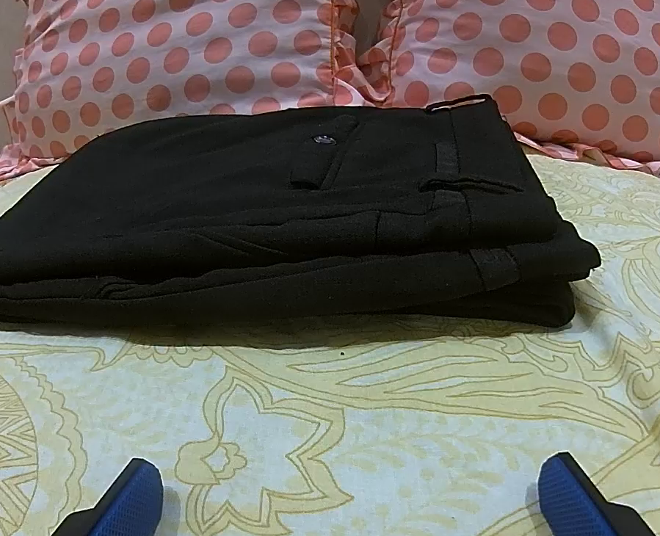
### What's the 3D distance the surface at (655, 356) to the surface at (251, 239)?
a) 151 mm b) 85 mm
a

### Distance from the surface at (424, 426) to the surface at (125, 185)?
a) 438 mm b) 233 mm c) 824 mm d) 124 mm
b

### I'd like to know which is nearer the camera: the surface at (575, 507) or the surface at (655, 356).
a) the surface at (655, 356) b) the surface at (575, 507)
b

